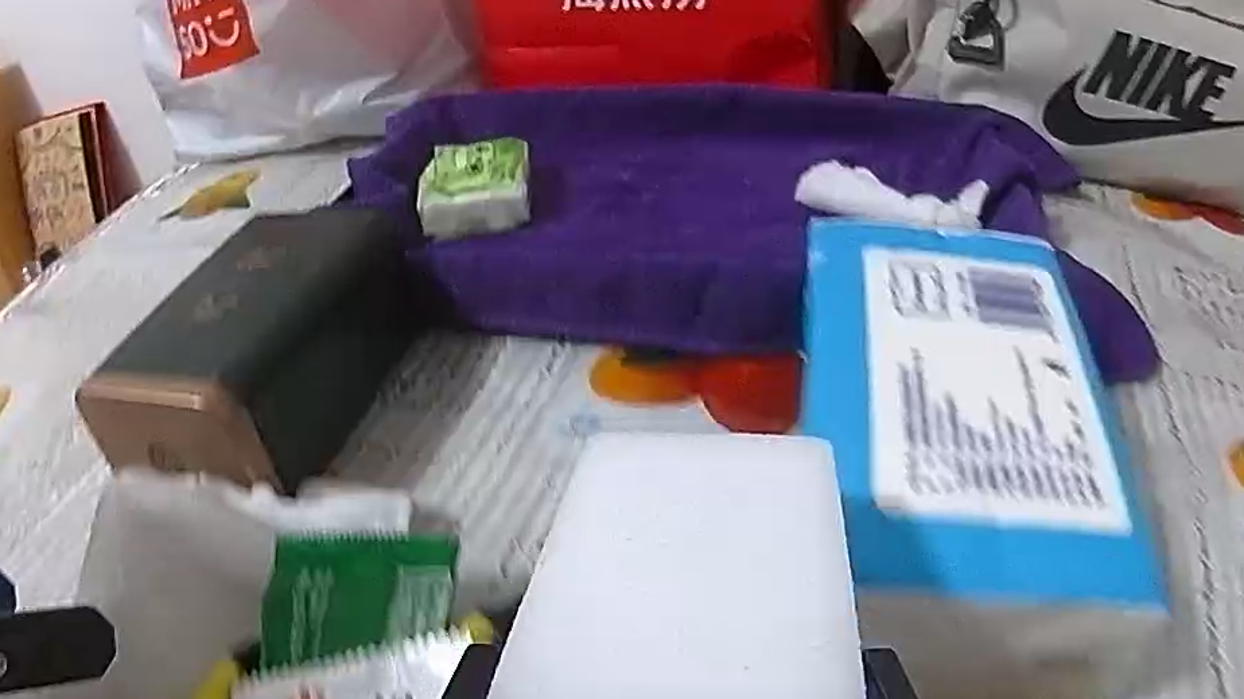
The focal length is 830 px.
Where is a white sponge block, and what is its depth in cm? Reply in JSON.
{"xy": [685, 645], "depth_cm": 11.0}
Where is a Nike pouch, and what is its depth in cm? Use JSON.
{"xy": [1136, 53], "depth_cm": 37.5}
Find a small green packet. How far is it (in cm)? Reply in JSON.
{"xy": [473, 190], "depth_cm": 38.7}
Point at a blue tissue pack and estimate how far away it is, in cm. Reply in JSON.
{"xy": [988, 430], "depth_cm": 19.8}
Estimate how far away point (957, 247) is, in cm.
26.0
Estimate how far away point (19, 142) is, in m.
0.708
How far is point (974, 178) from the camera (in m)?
0.371
